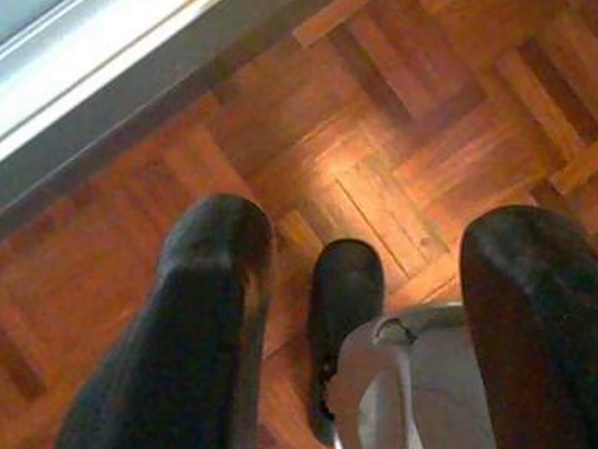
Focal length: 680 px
How far off is the point at 223,307 from whoever took this picture in meters?
Answer:
About 0.072 m
What is the depth value of the point at 187,243 in meters?
Answer:
About 0.087 m
distance camera the point at 294,0
I need it in meters.
Answer:
About 0.608 m
distance from camera to the point at 319,203 in meters?
Answer:
About 0.653 m
Find the depth of the point at 43,408. I need it in meters.
Answer:
About 0.646 m
What is the distance between the point at 319,203 and the point at 223,307, measured point to point in meters?
Answer:
About 0.582 m
How far away from the viewer does the point at 410,32 sit in meters?
Answer:
About 0.651 m
I'd like the distance from the camera to the point at 212,122. I need it in meters.
Answer:
About 0.650 m
